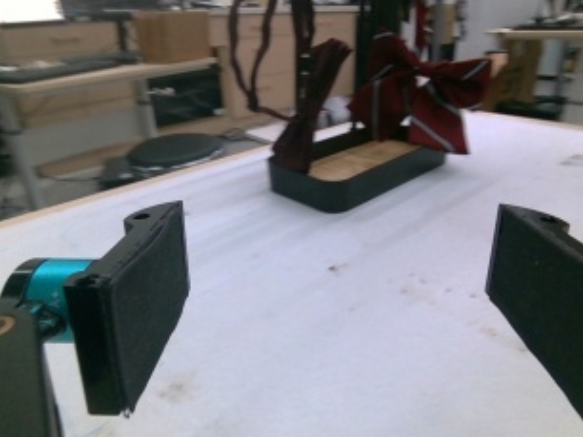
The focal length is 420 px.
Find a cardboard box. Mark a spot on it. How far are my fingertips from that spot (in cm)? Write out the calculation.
Where the fingertips would meet: pixel (332, 235), depth ≈ 11.4 cm
Cardboard box: pixel (172, 31), depth ≈ 151.2 cm
Forward = object depth − fingertip depth = 151.2 − 11.4 = 139.8 cm
Right of the fingertips ≈ -46.9 cm
Down from the fingertips ≈ -65.4 cm
Straight-line distance = √(forward² + right² + down²) = √(139.8² + (-46.9)² + (-65.4)²) = 161.3 cm
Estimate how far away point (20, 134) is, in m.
1.515
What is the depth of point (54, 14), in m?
1.512
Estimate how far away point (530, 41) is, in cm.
195.8
